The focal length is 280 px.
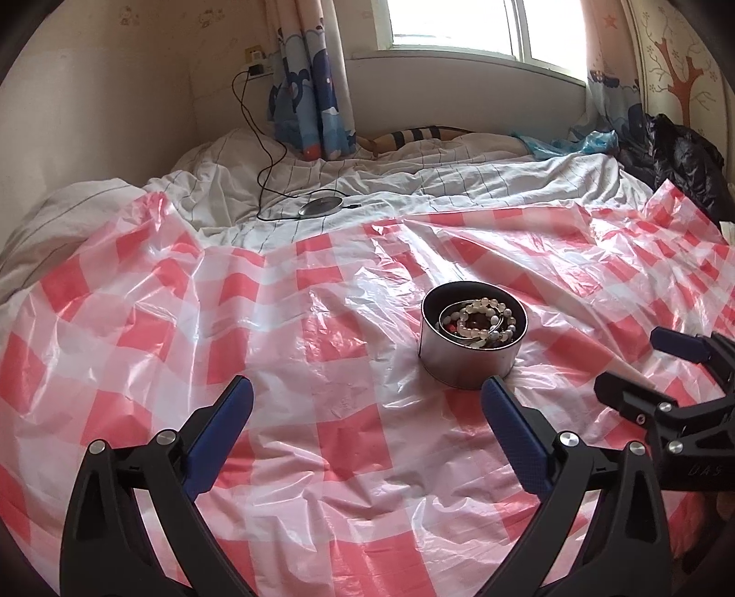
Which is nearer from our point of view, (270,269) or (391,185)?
(270,269)

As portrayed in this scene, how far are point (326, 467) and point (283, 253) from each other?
1.117ft

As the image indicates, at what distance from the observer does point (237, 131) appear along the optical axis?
2.274ft

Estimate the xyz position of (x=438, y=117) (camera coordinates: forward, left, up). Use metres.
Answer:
(0.905, -0.275, 0.694)

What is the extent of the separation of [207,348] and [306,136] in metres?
0.723

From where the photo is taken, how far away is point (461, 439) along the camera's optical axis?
0.601 ft

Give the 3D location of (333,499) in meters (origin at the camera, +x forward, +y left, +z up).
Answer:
(0.161, 0.023, -0.140)

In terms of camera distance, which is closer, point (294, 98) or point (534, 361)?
point (534, 361)

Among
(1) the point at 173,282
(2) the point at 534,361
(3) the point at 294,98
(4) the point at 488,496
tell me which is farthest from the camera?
(3) the point at 294,98

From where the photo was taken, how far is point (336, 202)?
604 mm

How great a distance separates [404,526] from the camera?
0.442ft

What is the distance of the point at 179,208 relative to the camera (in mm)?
462

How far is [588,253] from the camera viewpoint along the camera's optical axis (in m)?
0.355

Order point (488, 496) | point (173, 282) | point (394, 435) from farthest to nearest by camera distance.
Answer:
point (173, 282) → point (394, 435) → point (488, 496)

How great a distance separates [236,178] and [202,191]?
0.131m

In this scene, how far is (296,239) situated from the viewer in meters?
0.490

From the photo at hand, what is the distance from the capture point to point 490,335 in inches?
8.61

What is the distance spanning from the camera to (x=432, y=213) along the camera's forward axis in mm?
458

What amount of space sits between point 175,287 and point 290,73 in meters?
0.735

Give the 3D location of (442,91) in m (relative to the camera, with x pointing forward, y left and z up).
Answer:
(0.847, -0.287, 0.790)

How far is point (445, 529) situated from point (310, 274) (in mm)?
312

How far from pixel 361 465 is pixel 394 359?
0.098 m

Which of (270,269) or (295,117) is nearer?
(270,269)
